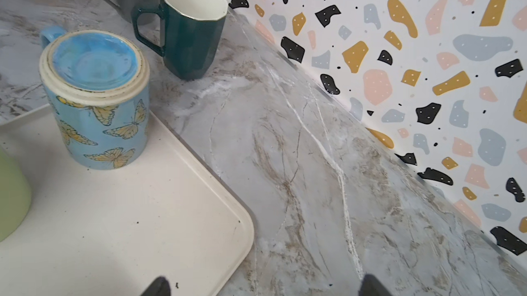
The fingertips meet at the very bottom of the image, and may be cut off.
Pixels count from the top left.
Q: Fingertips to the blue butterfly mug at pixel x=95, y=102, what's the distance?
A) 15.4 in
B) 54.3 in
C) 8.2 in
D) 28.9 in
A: C
